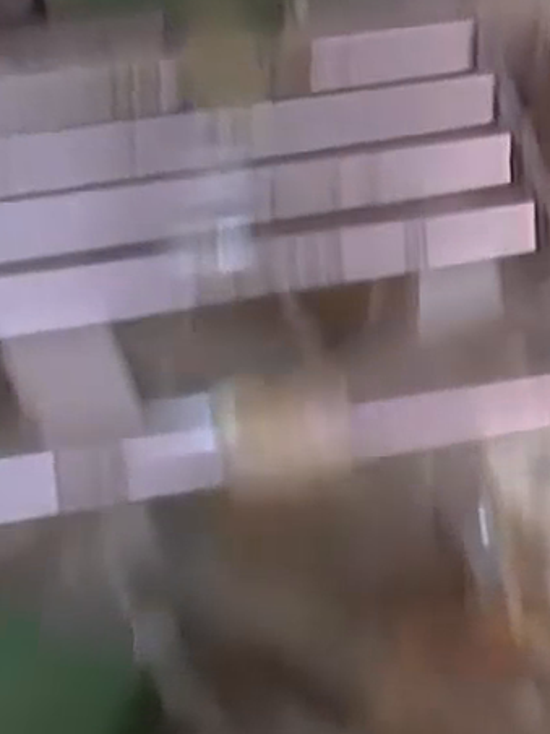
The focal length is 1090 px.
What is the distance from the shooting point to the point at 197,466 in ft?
1.474

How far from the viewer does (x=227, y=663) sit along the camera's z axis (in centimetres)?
104.7

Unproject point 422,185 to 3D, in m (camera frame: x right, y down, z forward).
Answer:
(0.076, -0.093, 0.562)

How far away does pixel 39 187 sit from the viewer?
0.605 meters

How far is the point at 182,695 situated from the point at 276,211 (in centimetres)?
62.0

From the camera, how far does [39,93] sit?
65.7 cm

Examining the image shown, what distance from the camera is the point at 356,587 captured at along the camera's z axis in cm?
108.1

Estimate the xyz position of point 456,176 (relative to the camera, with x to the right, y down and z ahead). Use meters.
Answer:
(0.094, -0.098, 0.562)

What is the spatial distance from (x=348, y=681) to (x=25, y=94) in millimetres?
632

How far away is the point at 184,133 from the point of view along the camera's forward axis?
605 mm

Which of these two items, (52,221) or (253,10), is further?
(253,10)

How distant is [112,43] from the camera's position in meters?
0.666

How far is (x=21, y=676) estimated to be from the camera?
1028 millimetres

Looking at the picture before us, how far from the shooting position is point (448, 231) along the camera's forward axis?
525mm

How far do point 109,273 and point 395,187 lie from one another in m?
0.151

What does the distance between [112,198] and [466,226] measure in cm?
18.5

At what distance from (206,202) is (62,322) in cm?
9.7

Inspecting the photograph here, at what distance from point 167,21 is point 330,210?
19.4 cm

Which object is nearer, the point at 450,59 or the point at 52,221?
the point at 52,221

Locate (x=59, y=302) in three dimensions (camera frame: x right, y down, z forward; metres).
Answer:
(-0.101, -0.029, 0.532)
